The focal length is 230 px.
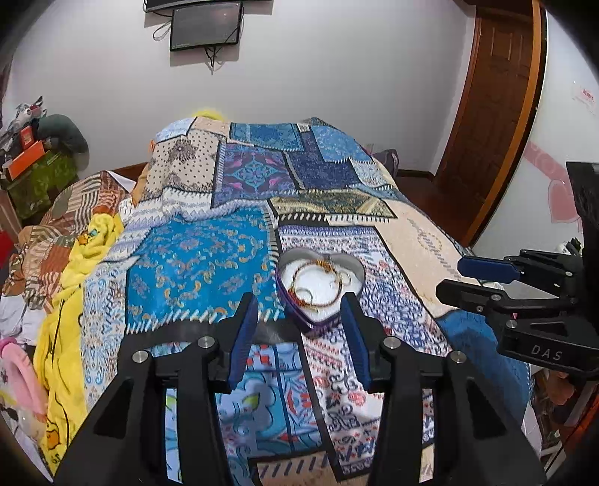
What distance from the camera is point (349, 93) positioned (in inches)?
52.69

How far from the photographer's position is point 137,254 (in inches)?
11.70

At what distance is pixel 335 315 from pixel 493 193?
1.247 m

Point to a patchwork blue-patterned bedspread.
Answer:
(202,269)

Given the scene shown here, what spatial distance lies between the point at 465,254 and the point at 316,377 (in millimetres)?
382

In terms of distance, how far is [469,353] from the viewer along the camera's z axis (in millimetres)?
189

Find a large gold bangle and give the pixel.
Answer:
(318,286)

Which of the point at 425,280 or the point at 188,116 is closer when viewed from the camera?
the point at 425,280

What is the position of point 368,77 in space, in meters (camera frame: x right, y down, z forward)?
(0.478, -1.149, 1.270)

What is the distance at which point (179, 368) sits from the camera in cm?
6.1

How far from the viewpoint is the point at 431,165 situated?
78.88 inches

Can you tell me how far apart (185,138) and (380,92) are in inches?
57.88

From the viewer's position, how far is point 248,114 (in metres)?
1.286

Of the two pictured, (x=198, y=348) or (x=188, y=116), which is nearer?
(x=198, y=348)

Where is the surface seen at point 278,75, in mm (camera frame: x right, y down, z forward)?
(-136, -1024, 1149)

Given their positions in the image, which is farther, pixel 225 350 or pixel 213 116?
pixel 213 116

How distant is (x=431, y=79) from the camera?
1318mm

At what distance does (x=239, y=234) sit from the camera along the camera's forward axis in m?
0.348

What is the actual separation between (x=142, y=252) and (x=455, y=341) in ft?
1.522
